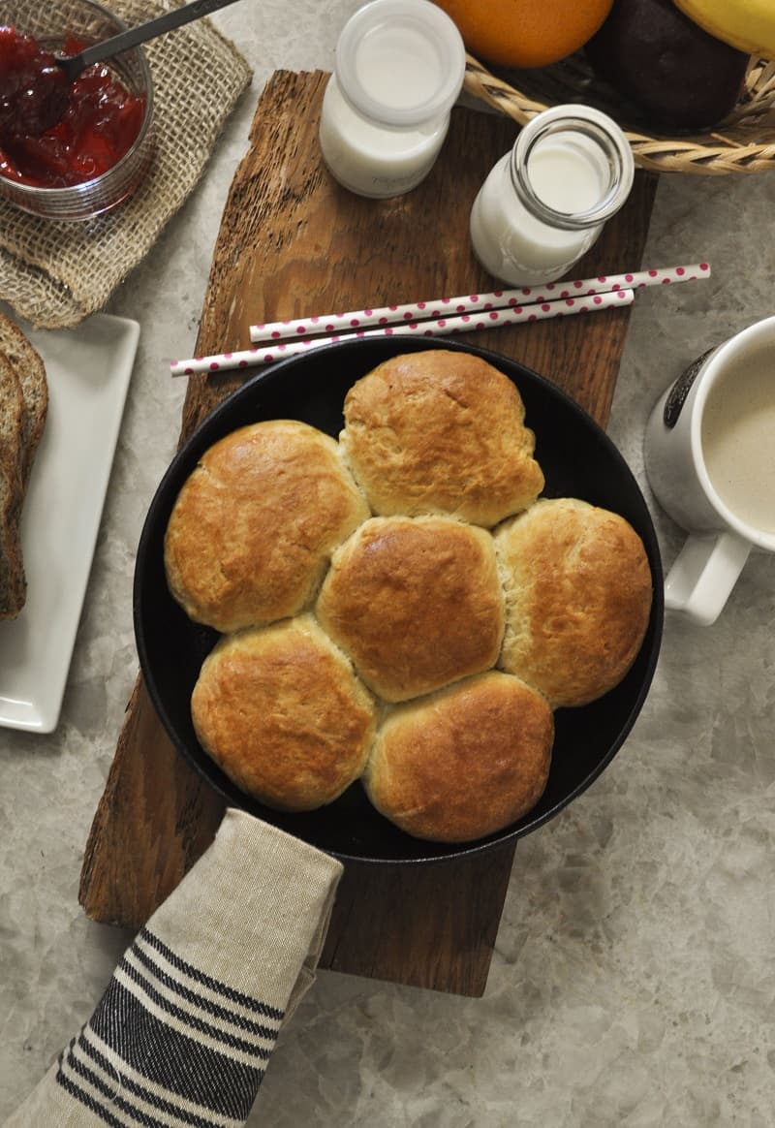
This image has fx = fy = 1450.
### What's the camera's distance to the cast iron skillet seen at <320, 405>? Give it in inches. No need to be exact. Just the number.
26

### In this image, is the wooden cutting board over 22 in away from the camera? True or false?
true

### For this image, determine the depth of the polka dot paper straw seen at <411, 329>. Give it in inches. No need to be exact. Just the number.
27

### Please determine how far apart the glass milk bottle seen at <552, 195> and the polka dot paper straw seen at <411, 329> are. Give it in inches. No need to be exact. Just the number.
4

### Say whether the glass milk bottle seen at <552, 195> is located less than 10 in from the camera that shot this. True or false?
false

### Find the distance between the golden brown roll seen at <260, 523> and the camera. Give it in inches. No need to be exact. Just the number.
24

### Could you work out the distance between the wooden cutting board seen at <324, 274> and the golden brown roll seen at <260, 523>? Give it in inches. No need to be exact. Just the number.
6

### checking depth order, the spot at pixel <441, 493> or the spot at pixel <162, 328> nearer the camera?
spot at pixel <441, 493>

